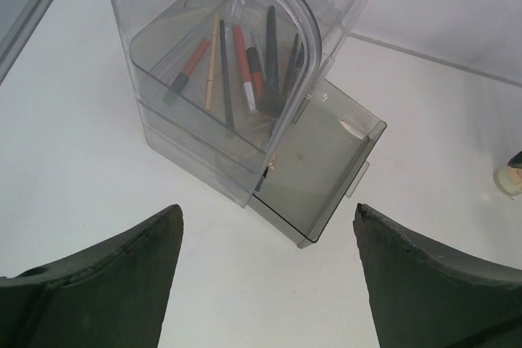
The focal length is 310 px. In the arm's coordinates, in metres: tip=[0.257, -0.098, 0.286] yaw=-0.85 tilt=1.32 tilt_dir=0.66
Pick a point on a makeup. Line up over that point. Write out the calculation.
Makeup: pixel (238, 36)
Spot straight below the gripper: (215, 279)
Gap right in the image ≈ -0.002 m
Gap up in the image ≈ 0.290 m
Image right, in the arm's axes = (cos(yaw), sin(yaw)) = (cos(-0.85), sin(-0.85)) = (0.660, -0.751)
Image up, in the arm's axes = (-sin(yaw), cos(yaw)) = (0.751, 0.660)
Move = gap right * image right + gap up * image up = -0.002 * (0.660, -0.751) + 0.290 * (0.751, 0.660) = (0.216, 0.193) m
Goal = tip + move = (0.257, -0.098) + (0.216, 0.193) = (0.473, 0.095) m
Length of the move = sqrt(0.216^2 + 0.193^2) = 0.290 m
Lined up before the move (within 0.02 m)? 0.290 >= 0.02, so no
